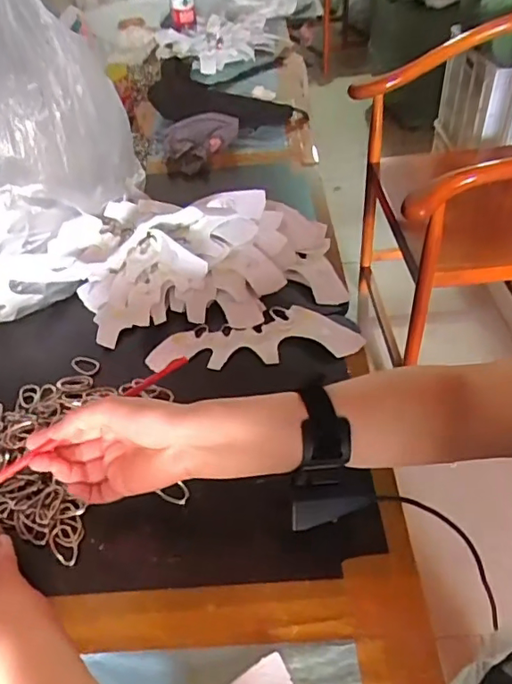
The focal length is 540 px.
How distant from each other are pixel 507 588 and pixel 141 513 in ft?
3.25

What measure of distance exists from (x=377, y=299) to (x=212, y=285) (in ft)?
3.79

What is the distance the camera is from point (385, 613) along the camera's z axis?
0.39 meters

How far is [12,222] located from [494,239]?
46.44 inches

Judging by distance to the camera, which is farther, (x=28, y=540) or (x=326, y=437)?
(x=28, y=540)

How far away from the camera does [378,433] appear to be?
1.371 ft

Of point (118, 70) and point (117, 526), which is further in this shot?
point (118, 70)

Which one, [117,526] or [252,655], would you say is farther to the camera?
[117,526]

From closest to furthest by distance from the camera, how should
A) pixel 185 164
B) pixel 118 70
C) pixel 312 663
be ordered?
pixel 312 663 < pixel 185 164 < pixel 118 70

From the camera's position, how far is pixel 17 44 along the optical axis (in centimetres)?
52.0

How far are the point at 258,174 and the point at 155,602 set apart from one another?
68.8 cm

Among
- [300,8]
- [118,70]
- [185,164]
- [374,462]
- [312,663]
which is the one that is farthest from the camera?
[300,8]

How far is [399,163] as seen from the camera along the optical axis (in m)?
1.33

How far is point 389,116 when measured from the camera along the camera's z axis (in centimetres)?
235.6

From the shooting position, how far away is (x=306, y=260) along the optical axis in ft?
2.22

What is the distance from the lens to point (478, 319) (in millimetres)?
1648

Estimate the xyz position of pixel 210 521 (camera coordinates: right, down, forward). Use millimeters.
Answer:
(-39, 154, 466)

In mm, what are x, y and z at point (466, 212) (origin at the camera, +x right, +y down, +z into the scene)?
(502, -310, 1291)

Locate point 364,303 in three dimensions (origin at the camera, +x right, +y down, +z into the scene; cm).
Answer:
(34.1, -12.2, 169.8)

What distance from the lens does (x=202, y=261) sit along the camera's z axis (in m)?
0.60

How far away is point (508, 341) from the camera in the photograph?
5.638 ft

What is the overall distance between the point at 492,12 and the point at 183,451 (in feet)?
5.10

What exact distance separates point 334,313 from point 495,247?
954 millimetres
